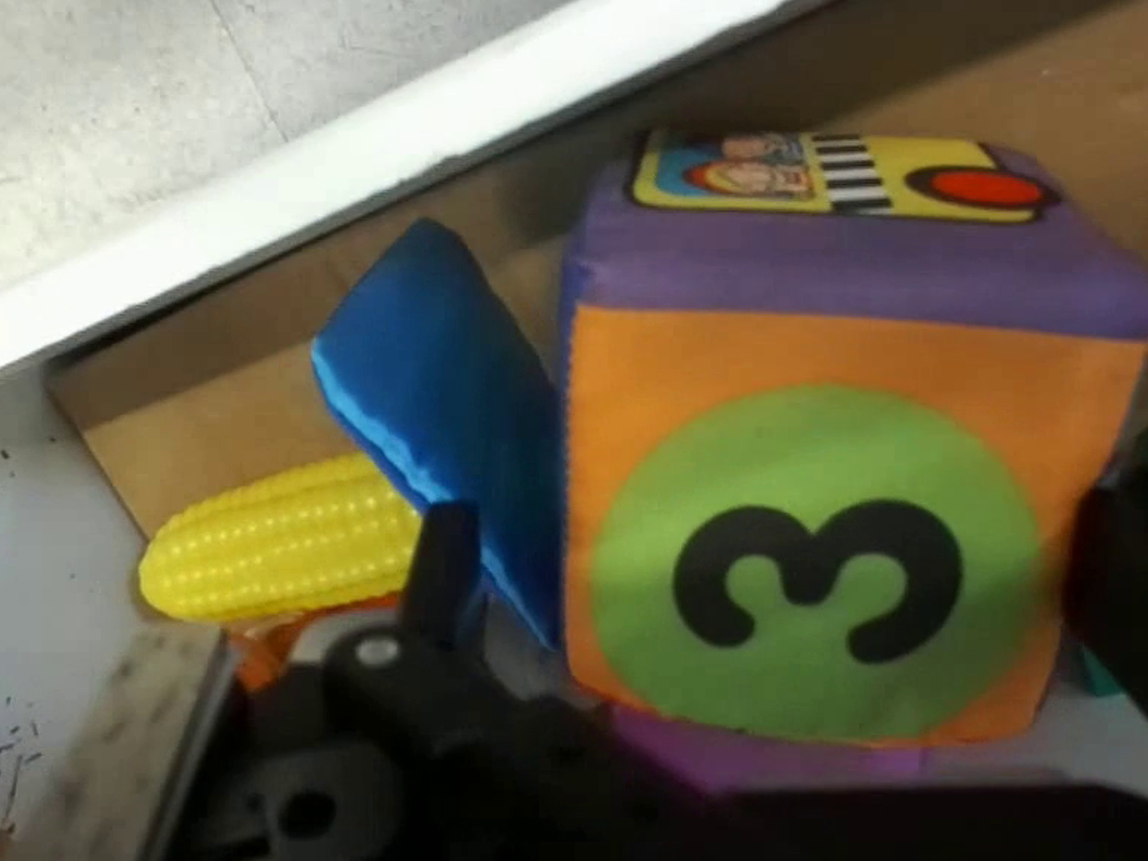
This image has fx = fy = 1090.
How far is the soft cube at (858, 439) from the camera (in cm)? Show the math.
Real size ~ 7.4 cm
Edge pixels: (566, 427), (1109, 450)
Apparent size = sqrt((1109 - 566)**2 + (450 - 427)**2) = 543 px
Depth = focal length * real size / apparent size = 1090 * 7.4 / 543 = 14.9 cm
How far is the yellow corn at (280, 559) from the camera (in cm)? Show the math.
Real size ~ 3.2 cm
Edge pixels: (260, 478), (294, 615)
Apparent size = sqrt((294 - 260)**2 + (615 - 478)**2) = 141 px
Depth = focal length * real size / apparent size = 1090 * 3.2 / 141 = 24.7 cm
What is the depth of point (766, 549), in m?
0.160
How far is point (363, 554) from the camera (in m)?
0.232
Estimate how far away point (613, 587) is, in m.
0.165
